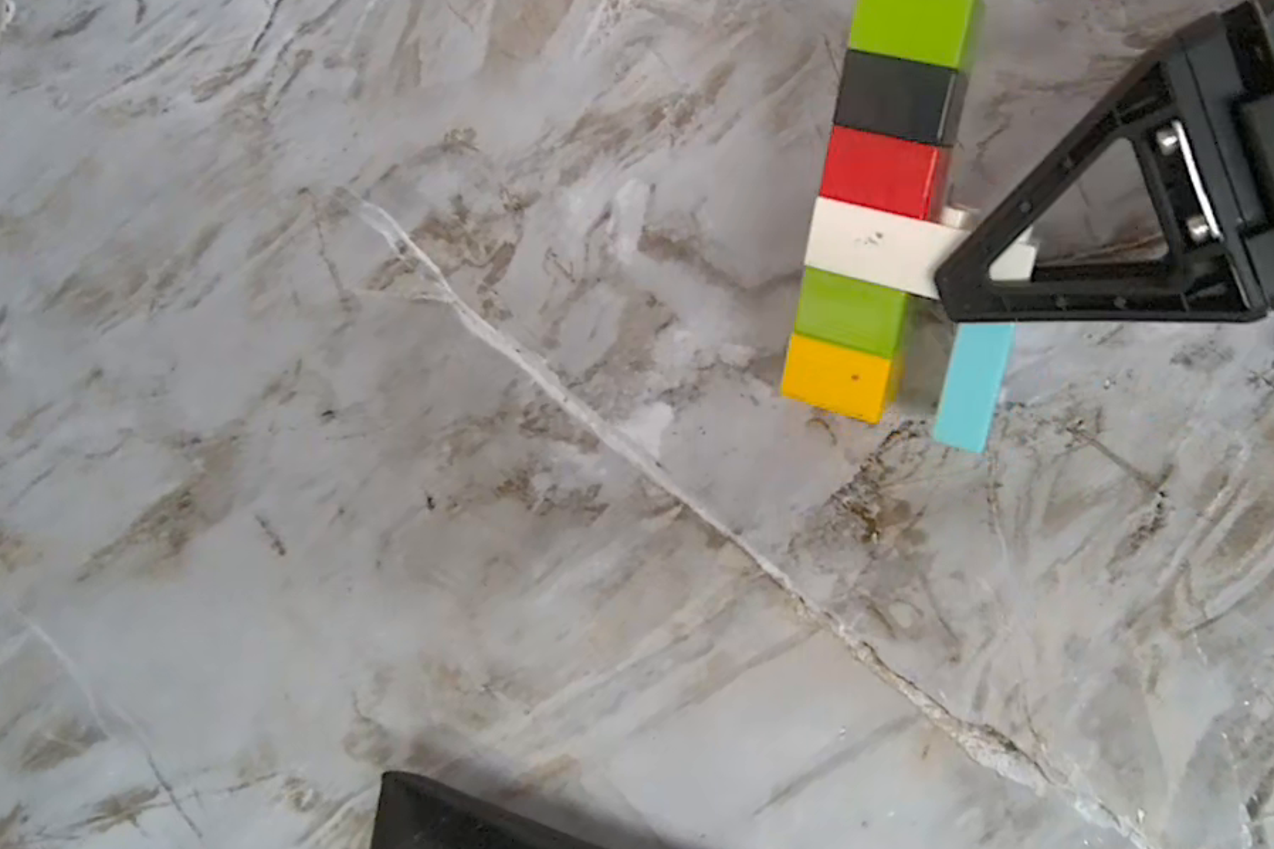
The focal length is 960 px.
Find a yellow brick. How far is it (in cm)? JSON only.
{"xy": [840, 381], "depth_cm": 29.3}
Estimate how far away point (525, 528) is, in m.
0.323
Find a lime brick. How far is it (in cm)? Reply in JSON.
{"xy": [917, 14], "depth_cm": 28.2}
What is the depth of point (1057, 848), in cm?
29.2
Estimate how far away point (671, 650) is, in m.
0.311
